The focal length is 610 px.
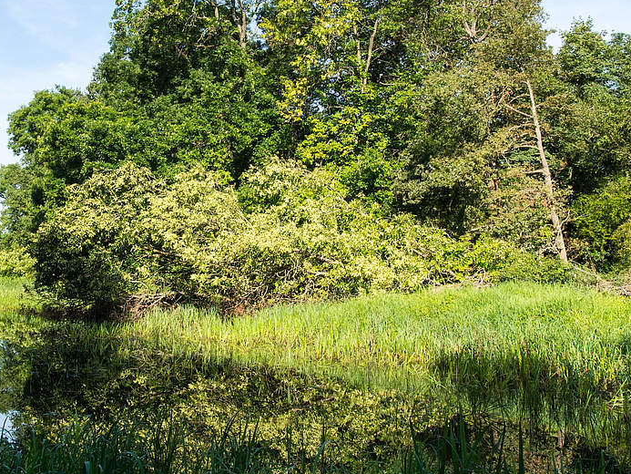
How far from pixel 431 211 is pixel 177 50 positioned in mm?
13148

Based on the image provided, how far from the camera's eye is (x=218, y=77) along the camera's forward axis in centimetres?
2553

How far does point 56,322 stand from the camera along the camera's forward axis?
1730cm

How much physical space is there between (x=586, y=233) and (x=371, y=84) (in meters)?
10.3

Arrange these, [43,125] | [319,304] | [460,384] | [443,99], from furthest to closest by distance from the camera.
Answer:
[43,125] > [443,99] > [319,304] > [460,384]

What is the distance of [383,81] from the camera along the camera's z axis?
2703 centimetres

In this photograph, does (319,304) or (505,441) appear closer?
(505,441)

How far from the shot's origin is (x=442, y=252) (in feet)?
67.6

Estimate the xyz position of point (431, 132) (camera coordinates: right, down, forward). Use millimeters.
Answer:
(4262, -3980, 23455)

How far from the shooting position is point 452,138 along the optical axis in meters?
23.5

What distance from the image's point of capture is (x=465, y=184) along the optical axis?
23.0 meters

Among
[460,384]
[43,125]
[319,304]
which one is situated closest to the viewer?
[460,384]

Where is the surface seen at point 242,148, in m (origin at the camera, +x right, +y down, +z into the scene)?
(-2.90, -3.54, 23.69)

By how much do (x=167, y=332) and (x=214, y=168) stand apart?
33.4ft

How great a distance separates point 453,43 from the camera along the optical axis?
28.6 metres

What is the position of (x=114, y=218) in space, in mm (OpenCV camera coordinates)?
(-5864, -535, 17042)

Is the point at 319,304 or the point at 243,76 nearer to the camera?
the point at 319,304

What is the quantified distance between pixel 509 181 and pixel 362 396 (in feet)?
60.0

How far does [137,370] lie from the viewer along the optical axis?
10.8m

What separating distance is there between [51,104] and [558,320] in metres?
26.5

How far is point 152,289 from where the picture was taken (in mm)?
17222

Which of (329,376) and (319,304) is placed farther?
(319,304)

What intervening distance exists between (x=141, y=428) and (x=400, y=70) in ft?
75.7
